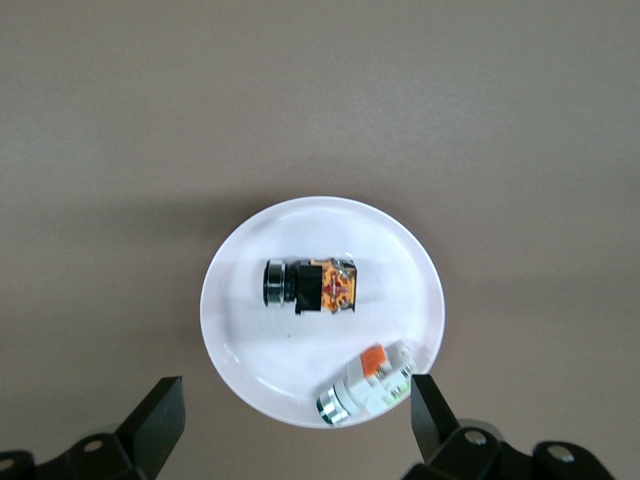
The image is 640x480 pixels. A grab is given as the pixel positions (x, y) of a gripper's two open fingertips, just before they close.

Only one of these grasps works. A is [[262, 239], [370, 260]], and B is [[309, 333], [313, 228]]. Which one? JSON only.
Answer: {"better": "B", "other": "slips"}

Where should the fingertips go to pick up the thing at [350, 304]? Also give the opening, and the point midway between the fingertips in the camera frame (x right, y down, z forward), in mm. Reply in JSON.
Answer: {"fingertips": [[311, 245], [311, 318]], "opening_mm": 58, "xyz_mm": [-8, 31, 296]}

